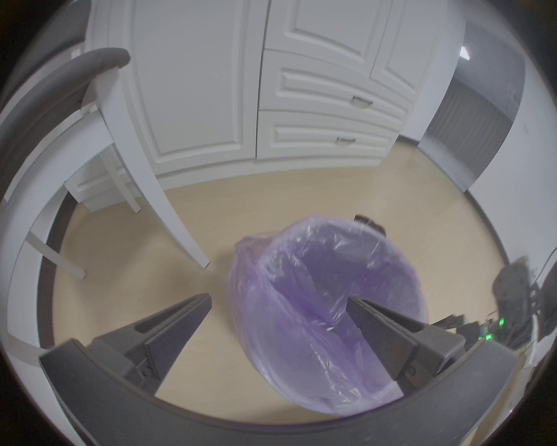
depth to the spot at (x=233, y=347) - 27.0 cm
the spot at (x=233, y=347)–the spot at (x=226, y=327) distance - 4.7 cm
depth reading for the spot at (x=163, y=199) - 17.5 cm
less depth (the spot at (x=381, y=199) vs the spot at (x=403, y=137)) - the spot at (x=381, y=199)
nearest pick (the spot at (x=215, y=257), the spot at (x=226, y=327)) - the spot at (x=226, y=327)
